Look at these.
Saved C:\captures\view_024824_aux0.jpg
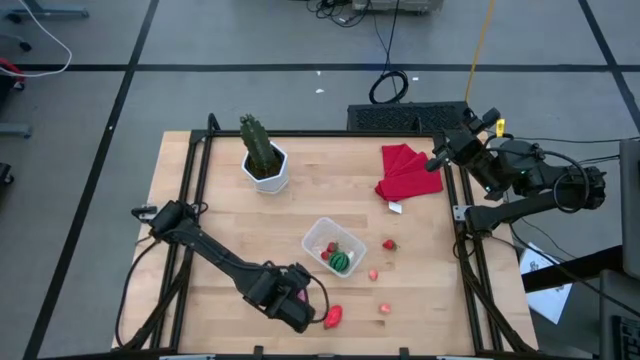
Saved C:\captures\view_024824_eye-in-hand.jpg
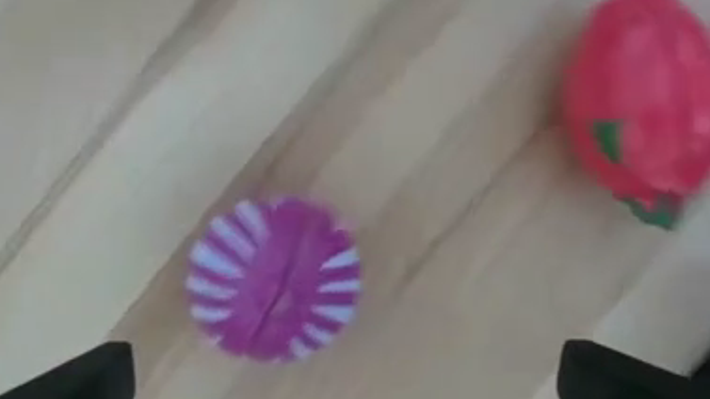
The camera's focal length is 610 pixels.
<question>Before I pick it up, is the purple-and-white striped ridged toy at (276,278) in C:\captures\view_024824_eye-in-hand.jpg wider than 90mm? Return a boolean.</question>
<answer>False</answer>
